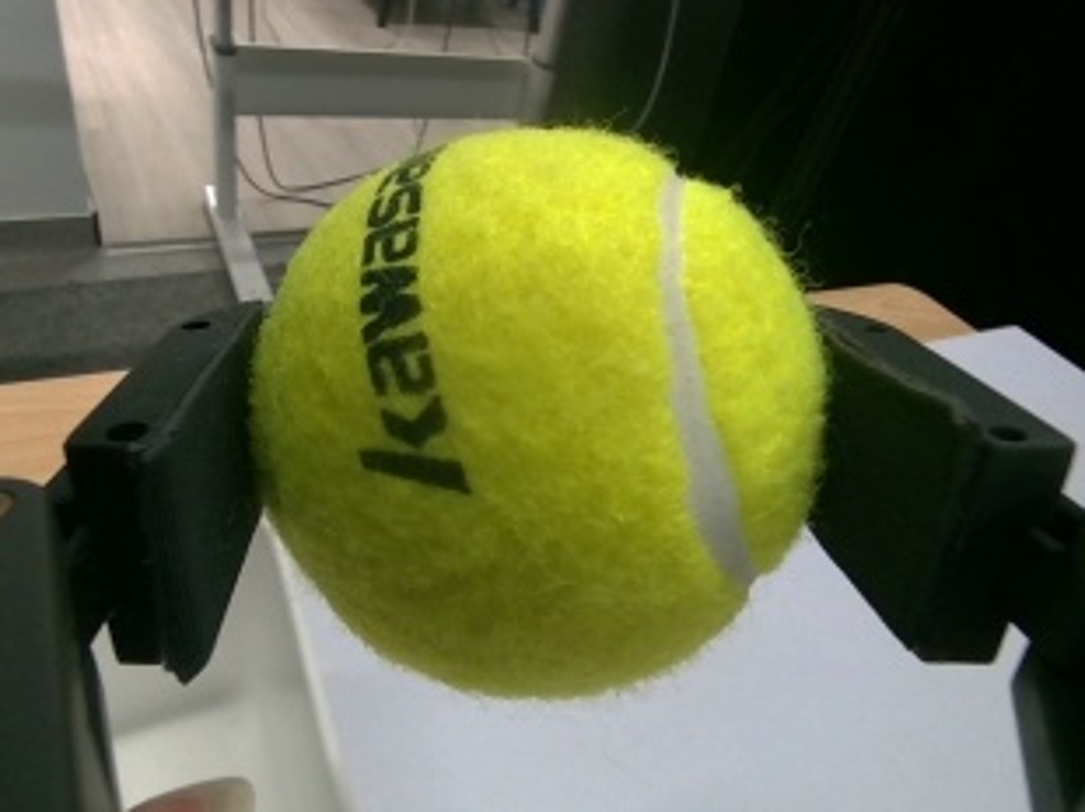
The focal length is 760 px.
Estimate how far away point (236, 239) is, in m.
1.691
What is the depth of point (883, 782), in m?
0.289
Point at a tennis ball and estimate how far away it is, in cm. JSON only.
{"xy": [540, 379], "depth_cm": 7.3}
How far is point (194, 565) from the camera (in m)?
0.081
